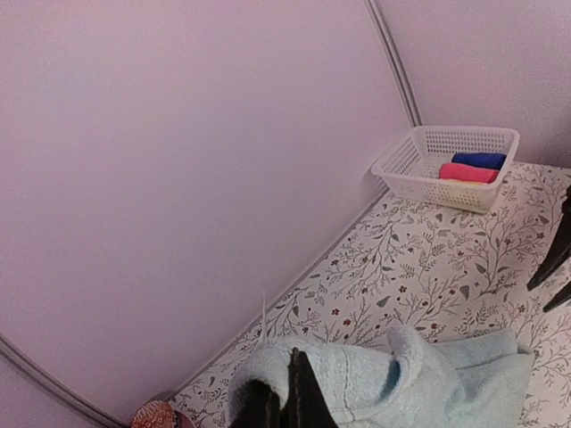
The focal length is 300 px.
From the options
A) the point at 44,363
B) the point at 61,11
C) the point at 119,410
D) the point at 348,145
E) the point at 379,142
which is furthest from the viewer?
the point at 379,142

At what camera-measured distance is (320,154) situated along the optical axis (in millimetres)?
709

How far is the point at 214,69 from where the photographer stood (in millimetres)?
532

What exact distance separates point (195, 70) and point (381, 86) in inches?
21.11

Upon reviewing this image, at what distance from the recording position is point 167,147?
51.1cm

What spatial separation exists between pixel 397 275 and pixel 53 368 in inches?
28.83

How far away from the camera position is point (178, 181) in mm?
536

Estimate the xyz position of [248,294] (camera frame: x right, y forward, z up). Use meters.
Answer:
(-0.077, 0.661, -0.190)

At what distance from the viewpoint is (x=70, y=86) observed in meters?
0.393

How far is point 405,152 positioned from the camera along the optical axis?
0.831m

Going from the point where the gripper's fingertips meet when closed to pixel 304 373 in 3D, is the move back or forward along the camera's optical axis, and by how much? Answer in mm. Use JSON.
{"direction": "back", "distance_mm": 17}

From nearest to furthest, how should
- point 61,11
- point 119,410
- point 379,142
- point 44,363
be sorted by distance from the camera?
point 61,11
point 44,363
point 119,410
point 379,142

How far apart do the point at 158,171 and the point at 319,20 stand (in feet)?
1.706

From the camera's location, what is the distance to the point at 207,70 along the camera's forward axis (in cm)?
52.4

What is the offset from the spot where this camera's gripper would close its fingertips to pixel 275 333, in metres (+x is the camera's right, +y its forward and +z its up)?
(-0.017, 0.518, -0.210)

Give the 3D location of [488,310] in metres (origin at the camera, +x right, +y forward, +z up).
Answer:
(0.349, 0.417, -0.171)

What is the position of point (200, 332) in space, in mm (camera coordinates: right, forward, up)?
(-179, 607, -265)

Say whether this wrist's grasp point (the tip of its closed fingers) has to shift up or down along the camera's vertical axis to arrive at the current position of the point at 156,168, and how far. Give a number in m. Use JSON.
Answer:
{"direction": "up", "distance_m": 0.126}

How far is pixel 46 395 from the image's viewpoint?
0.396 m

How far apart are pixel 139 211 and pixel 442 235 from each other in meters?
0.615

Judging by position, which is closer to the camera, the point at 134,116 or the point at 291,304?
the point at 134,116

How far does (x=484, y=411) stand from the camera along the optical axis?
0.270 m

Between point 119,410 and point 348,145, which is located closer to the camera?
point 119,410

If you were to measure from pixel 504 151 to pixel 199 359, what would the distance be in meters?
0.899

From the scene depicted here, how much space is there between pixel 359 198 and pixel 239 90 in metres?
0.429

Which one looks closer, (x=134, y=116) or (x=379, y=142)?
(x=134, y=116)

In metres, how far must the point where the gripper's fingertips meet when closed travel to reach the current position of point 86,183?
0.490
